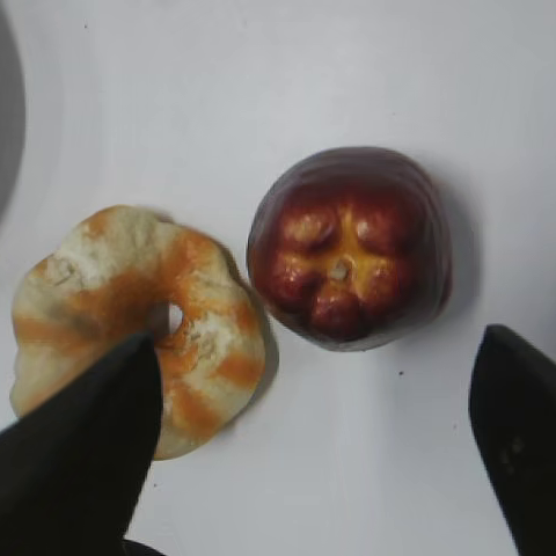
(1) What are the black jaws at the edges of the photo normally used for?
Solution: They are normally used for gripping and picking up objects.
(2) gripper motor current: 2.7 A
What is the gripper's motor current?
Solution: The gripper's motor current is 2.7 A.
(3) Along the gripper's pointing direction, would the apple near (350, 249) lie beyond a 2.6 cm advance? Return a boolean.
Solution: True
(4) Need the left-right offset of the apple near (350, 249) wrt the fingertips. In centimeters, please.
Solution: 1.0 to the right
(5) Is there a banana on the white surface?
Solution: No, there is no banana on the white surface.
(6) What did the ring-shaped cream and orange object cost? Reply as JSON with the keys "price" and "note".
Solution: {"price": null, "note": "The price can't be told from the photo."}
